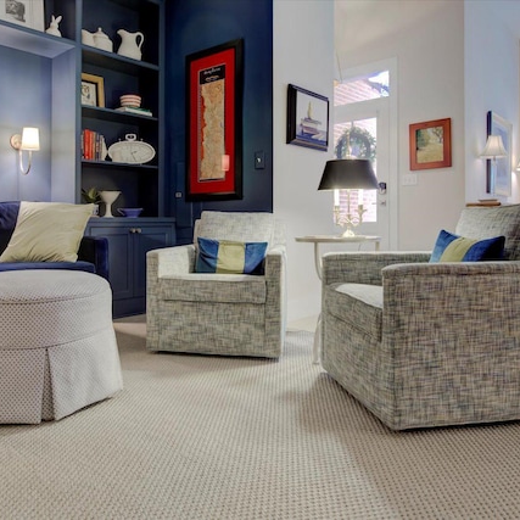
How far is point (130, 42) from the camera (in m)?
4.012
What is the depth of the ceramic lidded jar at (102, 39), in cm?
381.8
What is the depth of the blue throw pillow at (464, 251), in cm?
199.6
